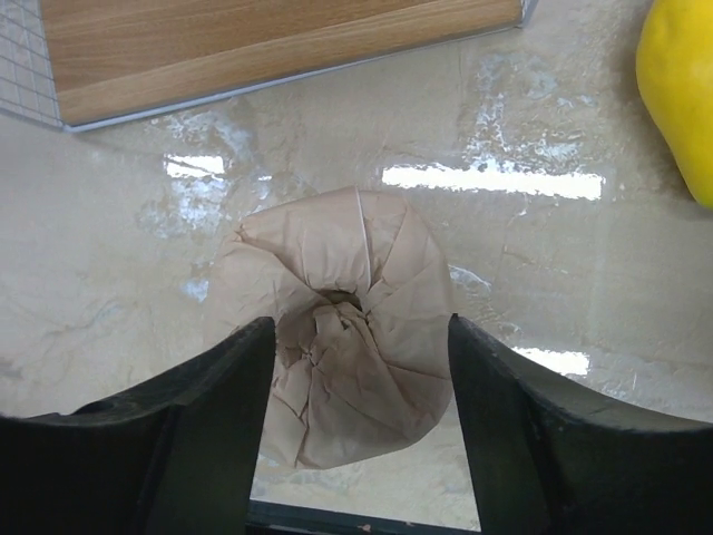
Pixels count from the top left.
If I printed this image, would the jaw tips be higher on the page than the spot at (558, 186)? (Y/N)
N.

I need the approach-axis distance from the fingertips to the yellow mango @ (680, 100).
The yellow mango @ (680, 100) is 114 millimeters ahead.

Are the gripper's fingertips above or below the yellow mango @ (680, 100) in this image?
The gripper's fingertips appear below the yellow mango @ (680, 100) in the image.

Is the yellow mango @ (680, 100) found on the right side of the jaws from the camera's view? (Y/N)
Y

